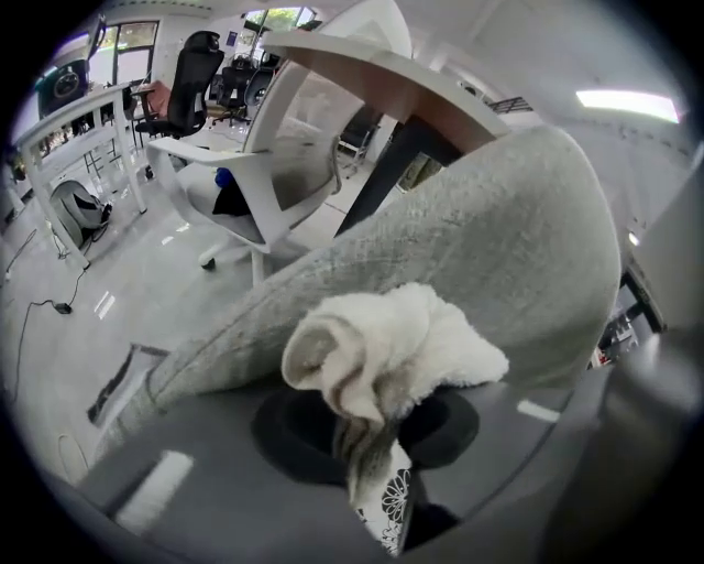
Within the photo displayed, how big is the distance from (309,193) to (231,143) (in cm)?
218.6

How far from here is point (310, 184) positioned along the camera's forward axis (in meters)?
0.452

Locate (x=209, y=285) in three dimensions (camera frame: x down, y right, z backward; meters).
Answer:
(0.028, -0.640, -0.589)

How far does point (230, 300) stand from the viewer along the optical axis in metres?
0.606

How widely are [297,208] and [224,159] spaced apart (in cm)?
22.4

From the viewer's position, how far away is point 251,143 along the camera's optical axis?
0.209 meters

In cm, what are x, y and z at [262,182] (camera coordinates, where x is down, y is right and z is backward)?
(-19.6, -18.8, -28.1)

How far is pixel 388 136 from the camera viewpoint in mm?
2304

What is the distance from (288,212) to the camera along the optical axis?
38.3 centimetres

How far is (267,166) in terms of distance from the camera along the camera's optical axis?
272mm

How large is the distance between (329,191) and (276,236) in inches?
11.72

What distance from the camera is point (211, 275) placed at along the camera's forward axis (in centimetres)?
61.4

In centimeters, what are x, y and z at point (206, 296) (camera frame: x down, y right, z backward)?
(7.4, -63.4, -56.3)

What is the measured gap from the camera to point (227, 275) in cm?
64.5

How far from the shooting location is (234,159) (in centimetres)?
20.5
